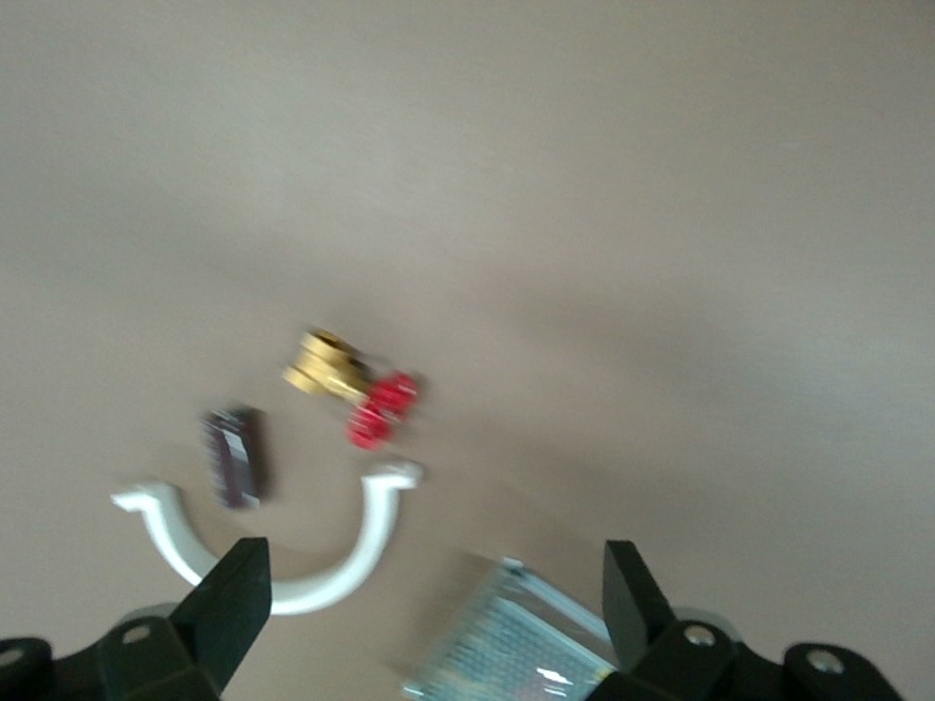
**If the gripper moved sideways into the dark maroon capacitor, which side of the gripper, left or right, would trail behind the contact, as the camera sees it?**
right

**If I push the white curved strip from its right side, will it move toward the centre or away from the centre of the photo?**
away from the centre

